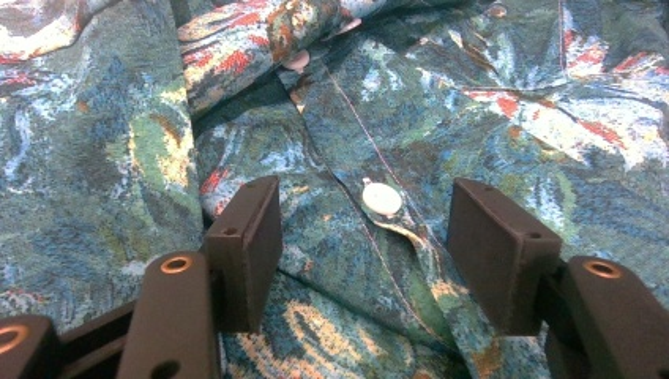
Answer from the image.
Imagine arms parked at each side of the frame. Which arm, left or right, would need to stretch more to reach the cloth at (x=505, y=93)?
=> left
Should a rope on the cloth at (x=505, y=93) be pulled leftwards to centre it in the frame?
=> yes
